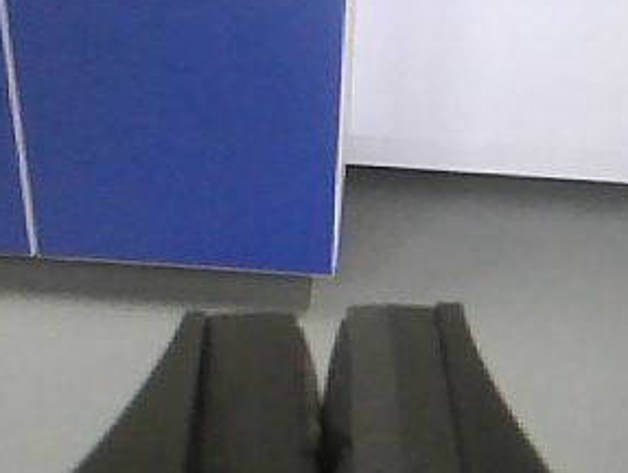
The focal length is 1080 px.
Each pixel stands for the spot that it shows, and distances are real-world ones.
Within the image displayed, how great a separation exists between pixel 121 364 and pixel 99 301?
12.3 centimetres

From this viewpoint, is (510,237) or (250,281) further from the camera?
(510,237)

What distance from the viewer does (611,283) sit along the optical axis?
4.929ft

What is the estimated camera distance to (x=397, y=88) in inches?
63.01

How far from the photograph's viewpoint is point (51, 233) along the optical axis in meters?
1.377

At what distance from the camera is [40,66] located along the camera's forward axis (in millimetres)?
1233

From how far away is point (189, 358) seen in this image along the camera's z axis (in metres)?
0.104

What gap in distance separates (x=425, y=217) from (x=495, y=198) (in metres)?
0.124

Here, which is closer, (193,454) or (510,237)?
(193,454)

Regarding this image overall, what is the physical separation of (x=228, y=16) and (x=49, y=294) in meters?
0.491

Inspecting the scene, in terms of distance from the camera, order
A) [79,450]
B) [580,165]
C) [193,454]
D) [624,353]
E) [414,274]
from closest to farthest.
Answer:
[193,454] → [79,450] → [624,353] → [414,274] → [580,165]

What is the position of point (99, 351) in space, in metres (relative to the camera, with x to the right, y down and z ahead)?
(-0.266, 0.141, 1.367)

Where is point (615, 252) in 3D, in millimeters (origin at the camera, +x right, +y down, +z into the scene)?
(432, 22, 1555)

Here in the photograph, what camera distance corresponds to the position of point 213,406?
0.331 ft

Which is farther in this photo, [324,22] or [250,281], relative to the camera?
[250,281]

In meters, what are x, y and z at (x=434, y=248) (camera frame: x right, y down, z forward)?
(0.172, 0.017, 1.552)

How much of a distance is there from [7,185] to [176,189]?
0.211m

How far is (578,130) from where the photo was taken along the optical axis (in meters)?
1.616

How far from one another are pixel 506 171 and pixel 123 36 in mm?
709

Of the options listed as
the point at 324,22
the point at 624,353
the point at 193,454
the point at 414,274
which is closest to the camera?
the point at 193,454

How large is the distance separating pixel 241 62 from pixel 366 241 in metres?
0.439

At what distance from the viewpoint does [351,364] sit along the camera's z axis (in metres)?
0.103

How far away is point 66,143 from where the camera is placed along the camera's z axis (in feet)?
4.242
